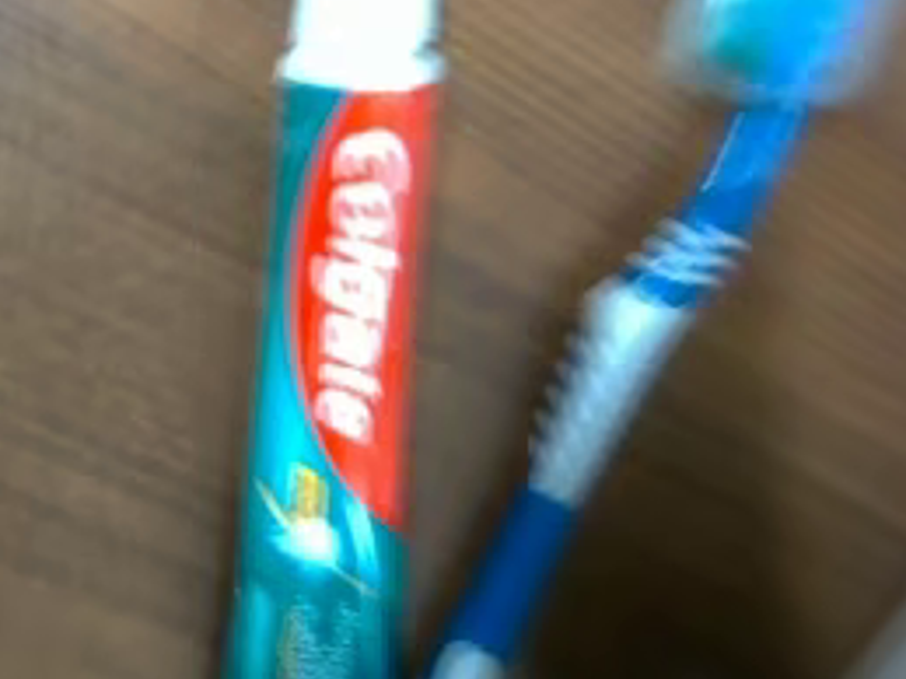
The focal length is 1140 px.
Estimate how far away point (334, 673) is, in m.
0.19
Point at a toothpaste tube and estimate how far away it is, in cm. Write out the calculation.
Pixel: (309, 677)
Opposite edges: (265, 330), (412, 339)
Size in pixels = sqrt((412 - 265)**2 + (339 - 330)**2) = 147 px
Real size ~ 2.3 cm
Distance from the camera = focal length * real size / size in pixels = 1140 * 2.3 / 147 = 17.8 cm
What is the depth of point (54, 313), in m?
0.19
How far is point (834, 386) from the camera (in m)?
0.21
